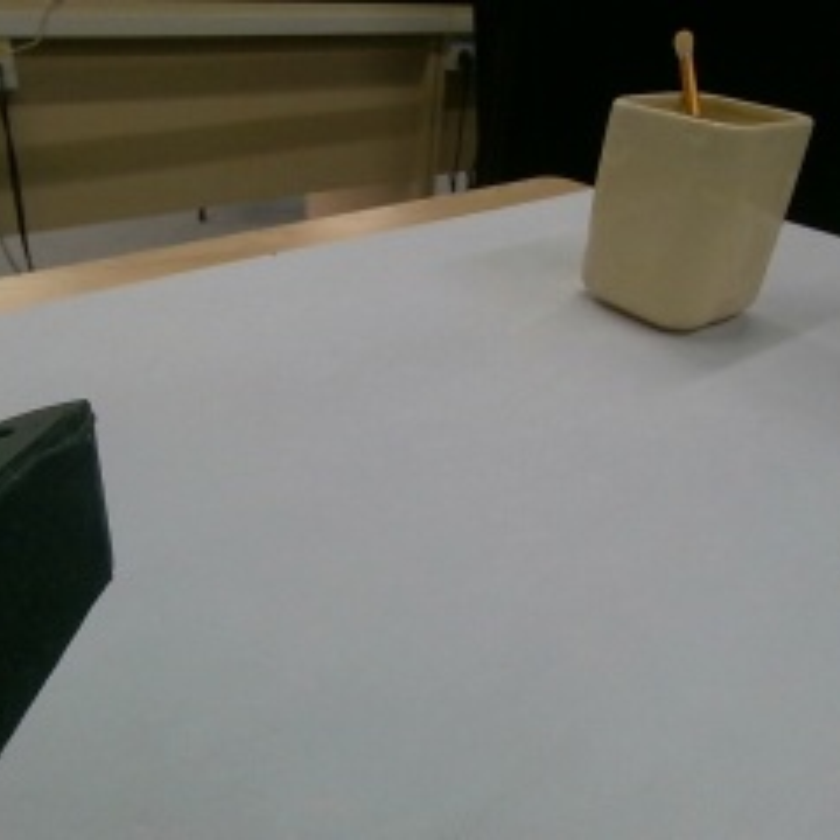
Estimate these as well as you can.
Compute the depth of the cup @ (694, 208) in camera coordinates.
379mm

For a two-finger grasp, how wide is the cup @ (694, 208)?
99mm

